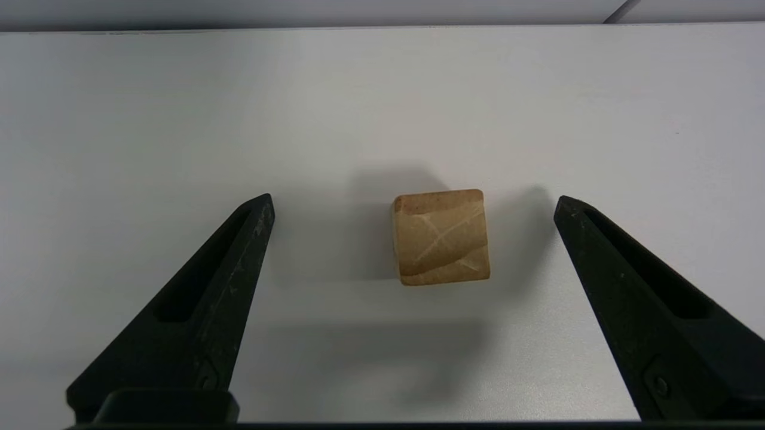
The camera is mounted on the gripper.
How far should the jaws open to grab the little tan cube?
27 mm.
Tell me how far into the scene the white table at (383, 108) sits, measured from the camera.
141 mm.
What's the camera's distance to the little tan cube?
111 mm.
